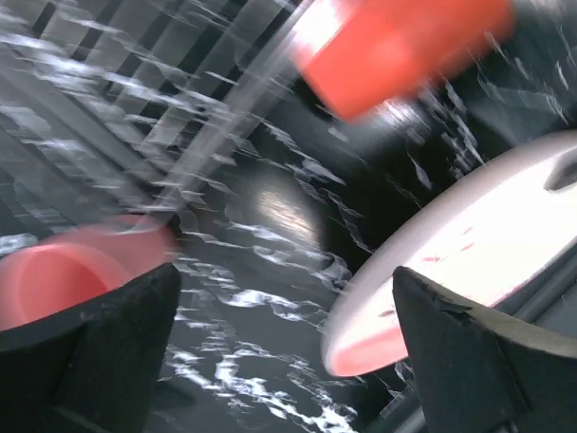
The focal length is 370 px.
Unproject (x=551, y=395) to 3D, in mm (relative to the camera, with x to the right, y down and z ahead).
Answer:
(44, 30, 60)

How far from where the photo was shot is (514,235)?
21.2 centimetres

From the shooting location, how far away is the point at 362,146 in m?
0.280

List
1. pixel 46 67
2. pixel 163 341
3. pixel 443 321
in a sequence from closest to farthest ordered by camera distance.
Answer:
pixel 443 321 → pixel 163 341 → pixel 46 67

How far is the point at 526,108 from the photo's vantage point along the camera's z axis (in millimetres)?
268

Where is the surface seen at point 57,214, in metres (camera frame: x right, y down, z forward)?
(-0.191, -0.002, 0.304)

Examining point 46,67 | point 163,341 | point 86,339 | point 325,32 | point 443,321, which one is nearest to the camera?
point 86,339

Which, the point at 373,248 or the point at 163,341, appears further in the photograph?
the point at 373,248

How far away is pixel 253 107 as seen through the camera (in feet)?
0.901

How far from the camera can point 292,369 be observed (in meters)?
0.341

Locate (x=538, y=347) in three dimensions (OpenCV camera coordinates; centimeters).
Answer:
(4.7, 2.4, 6.8)

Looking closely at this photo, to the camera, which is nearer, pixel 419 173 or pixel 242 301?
pixel 419 173

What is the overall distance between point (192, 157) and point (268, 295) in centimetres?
13.2

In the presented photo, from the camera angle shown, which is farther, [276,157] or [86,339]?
[276,157]

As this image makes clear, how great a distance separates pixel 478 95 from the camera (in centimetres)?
26.6

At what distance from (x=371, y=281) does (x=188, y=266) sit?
18.8cm

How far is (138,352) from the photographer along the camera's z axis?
10.7 centimetres

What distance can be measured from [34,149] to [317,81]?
23.2 cm

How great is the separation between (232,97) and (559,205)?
21.9cm

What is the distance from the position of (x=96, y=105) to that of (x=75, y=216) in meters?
0.092

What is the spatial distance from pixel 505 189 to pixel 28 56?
321 mm

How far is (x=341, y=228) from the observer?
0.299m

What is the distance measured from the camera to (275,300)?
0.320 meters
